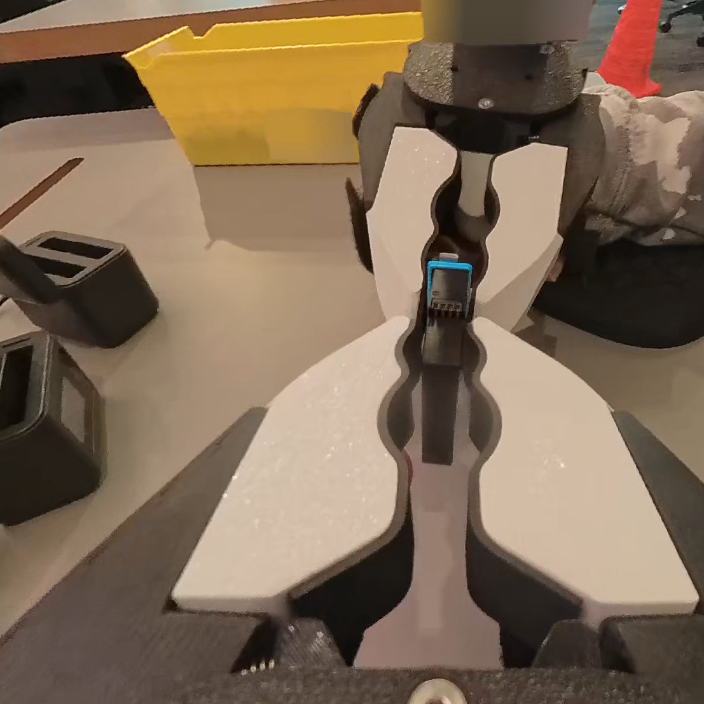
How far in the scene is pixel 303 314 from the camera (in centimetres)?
34.1

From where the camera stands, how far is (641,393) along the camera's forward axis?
0.776 ft

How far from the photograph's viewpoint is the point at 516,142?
19.0 cm

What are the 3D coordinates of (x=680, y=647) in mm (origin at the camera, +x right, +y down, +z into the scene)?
(38, 34, 52)

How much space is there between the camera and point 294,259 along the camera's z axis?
15.45 inches

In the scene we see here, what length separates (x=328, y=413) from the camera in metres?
0.09

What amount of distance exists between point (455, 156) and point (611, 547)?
159 millimetres

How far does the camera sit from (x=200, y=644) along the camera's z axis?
62 mm

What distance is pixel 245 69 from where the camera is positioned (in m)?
0.46

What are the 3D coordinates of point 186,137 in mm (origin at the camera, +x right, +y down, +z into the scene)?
(-151, -205, 532)

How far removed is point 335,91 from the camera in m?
0.45

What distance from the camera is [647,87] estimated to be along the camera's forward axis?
2141 mm

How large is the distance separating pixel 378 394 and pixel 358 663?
133mm

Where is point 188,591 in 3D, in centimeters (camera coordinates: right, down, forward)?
(-1.9, 3.0, 6.8)
